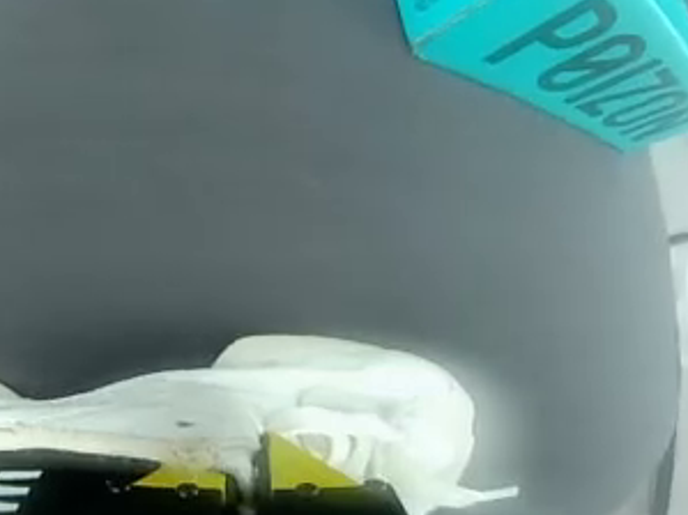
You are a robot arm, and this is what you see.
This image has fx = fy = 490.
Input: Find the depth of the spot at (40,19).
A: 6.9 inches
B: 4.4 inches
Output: A
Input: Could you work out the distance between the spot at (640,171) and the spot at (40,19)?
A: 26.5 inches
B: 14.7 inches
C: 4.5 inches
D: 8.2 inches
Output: A
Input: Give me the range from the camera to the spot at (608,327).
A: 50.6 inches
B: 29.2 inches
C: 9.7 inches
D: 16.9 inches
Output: D
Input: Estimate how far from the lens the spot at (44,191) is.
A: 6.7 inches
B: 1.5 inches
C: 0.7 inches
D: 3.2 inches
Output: A
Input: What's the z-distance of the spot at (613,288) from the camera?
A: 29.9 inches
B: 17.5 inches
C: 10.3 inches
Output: B
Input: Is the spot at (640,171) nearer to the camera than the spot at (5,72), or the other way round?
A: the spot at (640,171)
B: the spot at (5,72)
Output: B
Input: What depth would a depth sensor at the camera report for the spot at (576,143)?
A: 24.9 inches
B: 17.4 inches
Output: B
